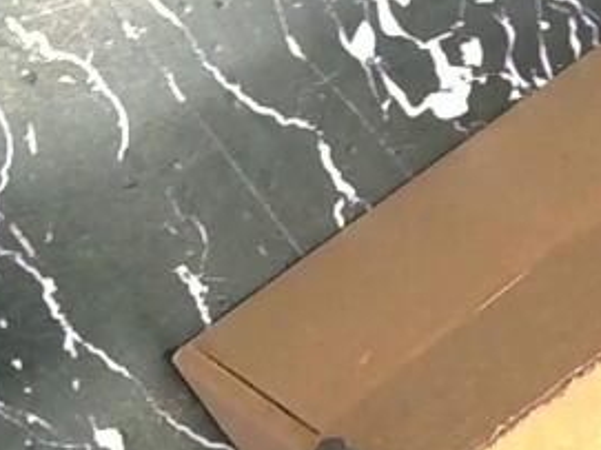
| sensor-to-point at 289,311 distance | 232 mm |
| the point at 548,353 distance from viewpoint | 147 mm |
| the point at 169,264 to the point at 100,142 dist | 34 mm |
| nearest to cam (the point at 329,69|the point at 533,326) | The point at 533,326 |
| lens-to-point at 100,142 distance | 244 mm |
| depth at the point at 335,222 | 266 mm |
